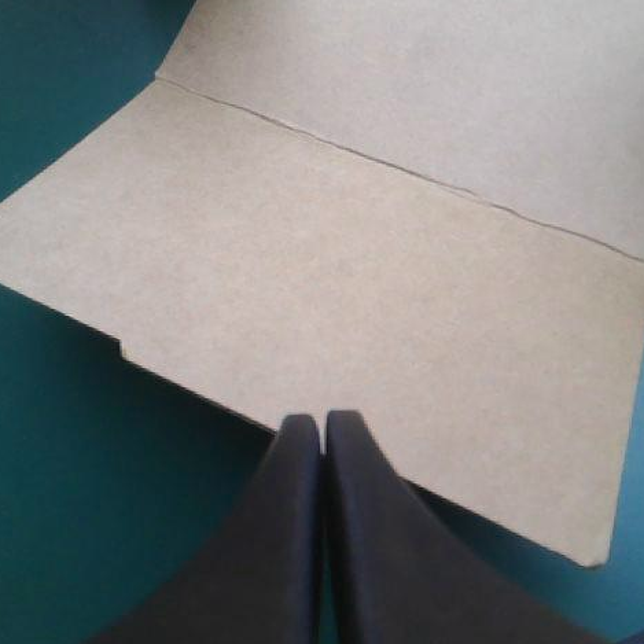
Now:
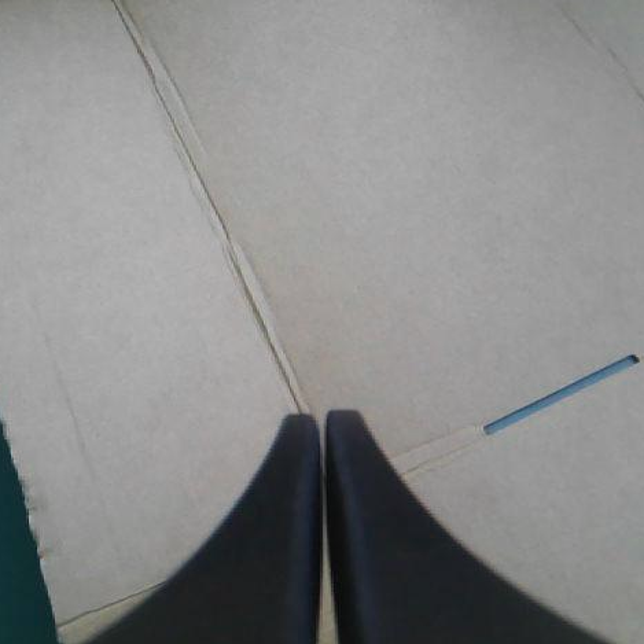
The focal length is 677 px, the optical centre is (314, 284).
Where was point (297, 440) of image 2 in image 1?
on the gripper
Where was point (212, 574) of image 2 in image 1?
on the gripper
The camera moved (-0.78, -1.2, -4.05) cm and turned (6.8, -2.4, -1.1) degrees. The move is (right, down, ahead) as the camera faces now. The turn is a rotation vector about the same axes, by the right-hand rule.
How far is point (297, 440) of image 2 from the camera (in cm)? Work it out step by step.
In image 1: it moves with the camera, so can't triangulate
Estimated depth ≈ 10.4 cm
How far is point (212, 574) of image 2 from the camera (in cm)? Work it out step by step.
In image 1: it moves with the camera, so can't triangulate
Estimated depth ≈ 7.1 cm
